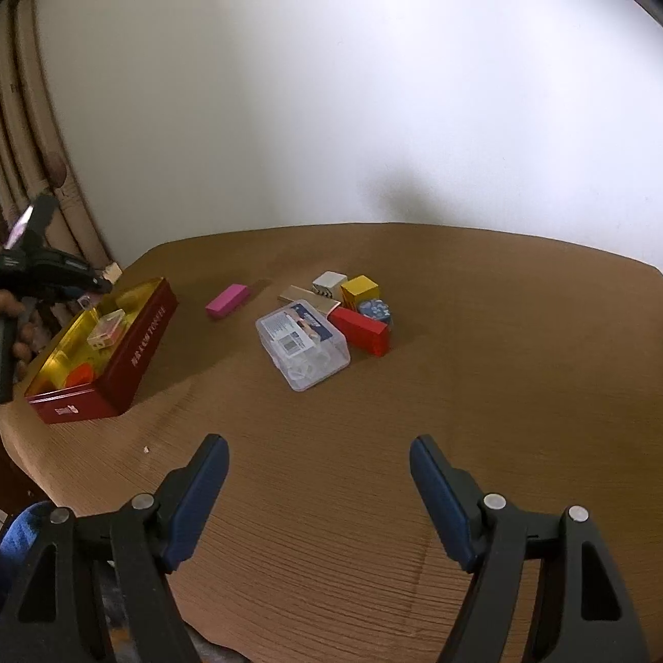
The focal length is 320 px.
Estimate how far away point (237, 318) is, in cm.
40.0
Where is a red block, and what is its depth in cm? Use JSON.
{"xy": [359, 332], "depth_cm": 30.6}
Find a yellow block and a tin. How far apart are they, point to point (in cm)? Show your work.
Yellow block: pixel (360, 291), depth ≈ 33.9 cm
Tin: pixel (140, 352), depth ≈ 35.0 cm
Gap in the image plane ≈ 27.9 cm
Depth gap = 35.0 − 33.9 = 1.1 cm
Straight-line distance = √(gap in the image plane² + depth gap²) = √(27.9² + 1.1²) = 27.9 cm
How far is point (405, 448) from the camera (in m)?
0.23
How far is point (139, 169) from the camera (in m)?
0.60
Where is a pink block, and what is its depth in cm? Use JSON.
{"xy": [228, 301], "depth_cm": 41.6}
